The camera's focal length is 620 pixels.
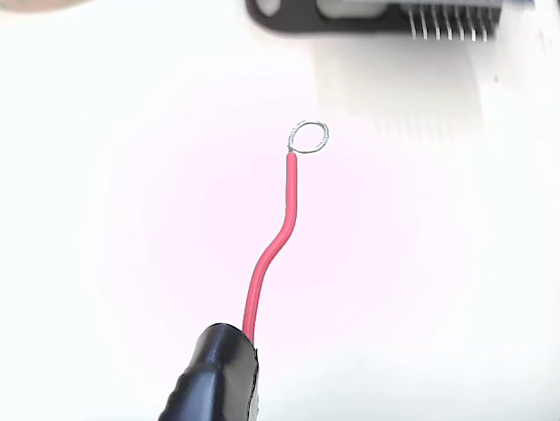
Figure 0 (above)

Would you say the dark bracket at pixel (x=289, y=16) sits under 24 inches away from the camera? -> Yes
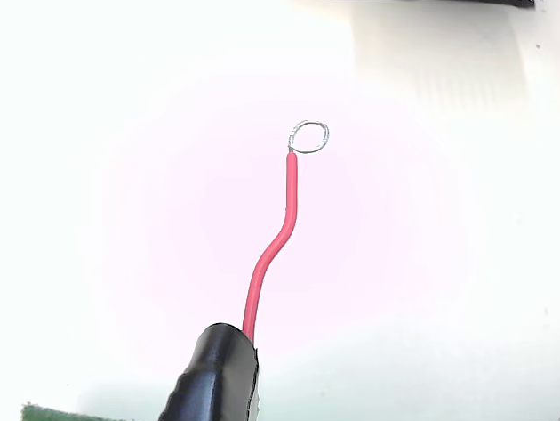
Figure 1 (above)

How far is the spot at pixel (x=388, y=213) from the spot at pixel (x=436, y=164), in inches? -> 1.3
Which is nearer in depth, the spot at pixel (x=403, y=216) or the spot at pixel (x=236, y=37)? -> spot at pixel (x=403, y=216)
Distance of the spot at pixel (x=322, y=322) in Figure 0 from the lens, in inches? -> 10.5
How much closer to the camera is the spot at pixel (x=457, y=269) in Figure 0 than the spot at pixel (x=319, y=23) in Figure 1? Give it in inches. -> 2.0
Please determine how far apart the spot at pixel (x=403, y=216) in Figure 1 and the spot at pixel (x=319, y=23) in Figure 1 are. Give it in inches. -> 4.9
